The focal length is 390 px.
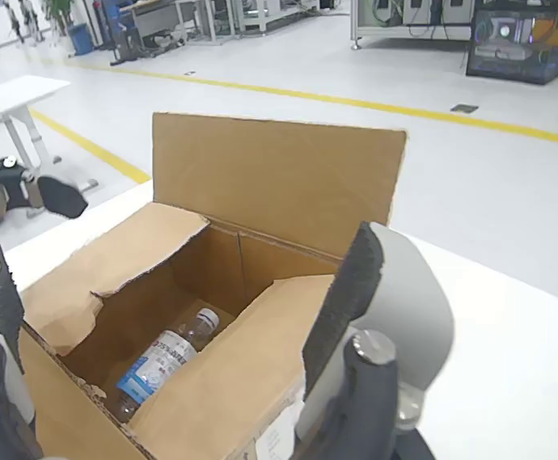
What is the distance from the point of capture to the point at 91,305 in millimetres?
357

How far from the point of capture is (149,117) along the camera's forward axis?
3119 millimetres

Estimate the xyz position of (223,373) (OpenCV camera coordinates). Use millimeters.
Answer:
(-44, 114, 303)

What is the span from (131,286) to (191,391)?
0.206m

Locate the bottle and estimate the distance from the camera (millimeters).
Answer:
(161, 361), 411 millimeters

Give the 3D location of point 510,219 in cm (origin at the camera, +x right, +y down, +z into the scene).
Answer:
(84.0, -3.6, 164.1)

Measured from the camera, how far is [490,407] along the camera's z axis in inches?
16.86

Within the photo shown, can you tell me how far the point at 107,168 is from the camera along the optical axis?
242.7 cm

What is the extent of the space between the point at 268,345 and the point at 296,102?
108.86 inches

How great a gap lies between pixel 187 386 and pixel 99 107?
13.026 ft

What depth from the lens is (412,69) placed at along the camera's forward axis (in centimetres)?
308.3

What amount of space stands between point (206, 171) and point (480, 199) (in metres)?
1.572

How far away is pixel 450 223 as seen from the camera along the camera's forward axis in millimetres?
1654

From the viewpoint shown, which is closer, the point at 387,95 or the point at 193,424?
the point at 193,424

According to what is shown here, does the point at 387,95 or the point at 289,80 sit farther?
the point at 289,80

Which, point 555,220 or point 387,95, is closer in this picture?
point 555,220

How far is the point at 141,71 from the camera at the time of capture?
14.459 feet

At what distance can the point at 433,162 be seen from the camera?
6.675ft
